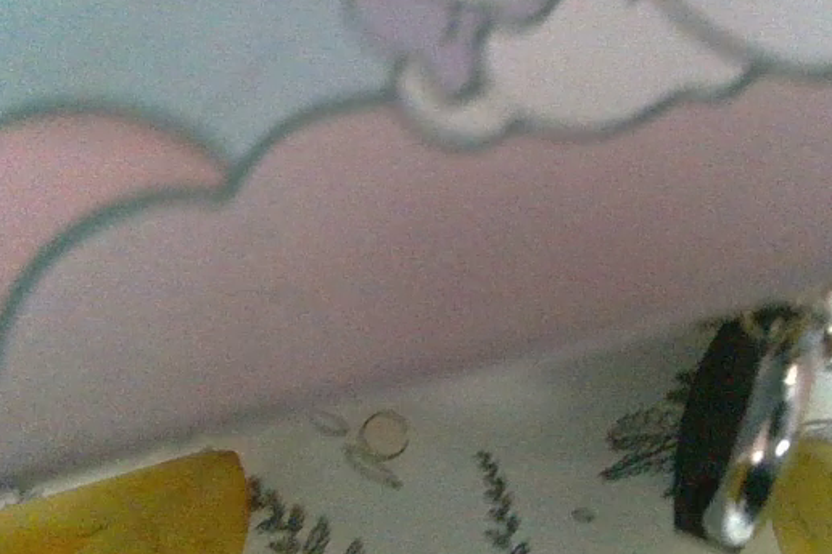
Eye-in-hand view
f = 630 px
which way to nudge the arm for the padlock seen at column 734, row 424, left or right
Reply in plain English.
Right, that's it.
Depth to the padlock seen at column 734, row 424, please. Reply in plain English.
Maybe 0.08 m.
